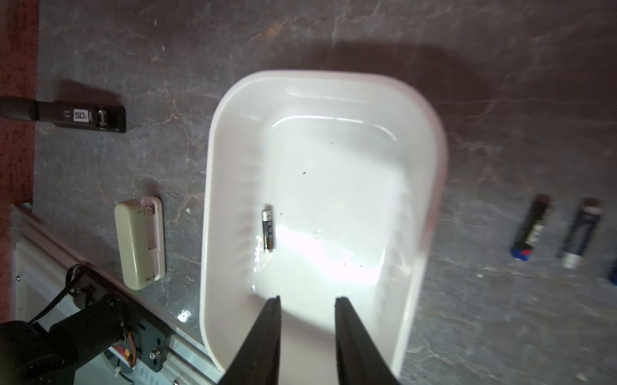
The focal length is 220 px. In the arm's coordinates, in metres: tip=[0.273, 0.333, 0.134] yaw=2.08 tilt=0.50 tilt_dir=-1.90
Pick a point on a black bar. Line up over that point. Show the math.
Black bar: pixel (80, 115)
Spot straight below the gripper: (348, 233)
Error right in the picture ≈ -0.315 m
Error up in the picture ≈ 0.114 m
Picture right, in the arm's axes = (cos(yaw), sin(yaw)) = (cos(2.08), sin(2.08)) = (-0.487, 0.873)
Picture up, in the arm's axes = (-sin(yaw), cos(yaw)) = (-0.873, -0.487)
Move = error right × picture right + error up × picture up = -0.315 × (-0.487, 0.873) + 0.114 × (-0.873, -0.487) = (0.054, -0.331) m
New position = tip + move = (0.273, 0.333) + (0.054, -0.331) = (0.327, 0.002) m
Length of the move = √(0.054² + (-0.331)²) = 0.335 m
Lined up before the move (within 0.02 m)? 0.335 ≥ 0.02, so no
